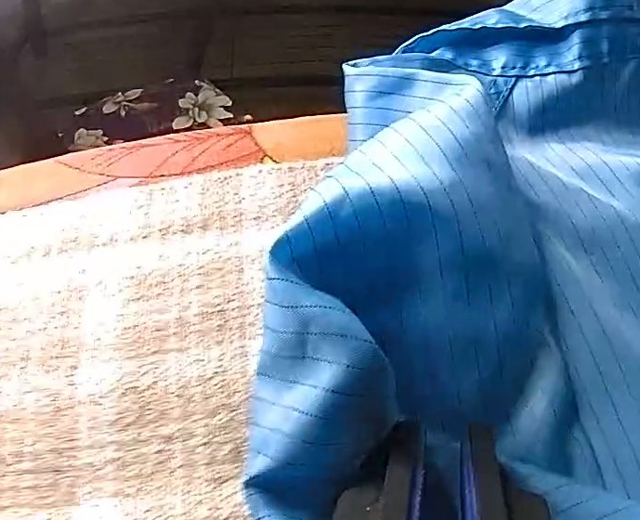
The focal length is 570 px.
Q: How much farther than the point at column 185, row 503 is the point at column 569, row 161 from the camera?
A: 4.7 centimetres
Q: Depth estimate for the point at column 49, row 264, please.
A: 16.3 centimetres
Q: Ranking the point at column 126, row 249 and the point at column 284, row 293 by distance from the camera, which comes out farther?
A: the point at column 126, row 249
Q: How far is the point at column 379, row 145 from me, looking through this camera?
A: 14.5 centimetres
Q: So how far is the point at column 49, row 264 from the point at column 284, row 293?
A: 8.8 centimetres
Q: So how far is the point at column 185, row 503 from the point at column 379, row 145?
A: 9.8 centimetres
